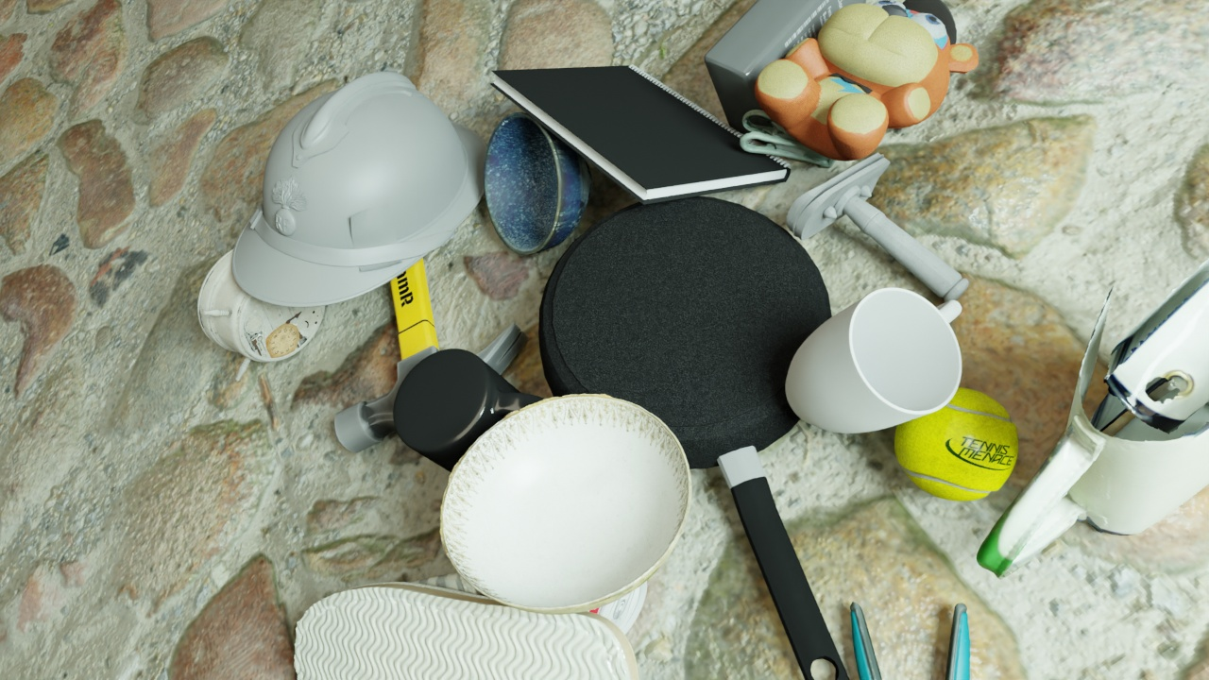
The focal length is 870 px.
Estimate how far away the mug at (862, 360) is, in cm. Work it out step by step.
Endpoints: (788, 369), (962, 369)
Physical span ≈ 10.3 cm
Span in pixels = 962 − 788 = 174 px
Depth = focal length × physical span ÷ span in pixels = 870 × 10.3 ÷ 174 = 51.5 cm
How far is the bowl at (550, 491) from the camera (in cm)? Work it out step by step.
Endpoints: (442, 503), (691, 503)
Physical span ≈ 14.7 cm
Span in pixels = 691 − 442 = 249 px
Depth = focal length × physical span ÷ span in pixels = 870 × 14.7 ÷ 249 = 51.4 cm
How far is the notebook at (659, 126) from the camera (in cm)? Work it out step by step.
Endpoints: (493, 74), (787, 177)
Physical span ≈ 24.6 cm
Span in pixels = √((787 − 493)² + (177 − 74)²) = 312 px
Depth = focal length × physical span ÷ span in pixels = 870 × 24.6 ÷ 312 = 68.6 cm
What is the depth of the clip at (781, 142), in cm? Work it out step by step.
Endpoints: (740, 142), (834, 160)
Physical span ≈ 7.3 cm
Span in pixels = √((834 − 740)² + (160 − 142)²) = 96 px
Depth = focal length × physical span ÷ span in pixels = 870 × 7.3 ÷ 96 = 66.2 cm
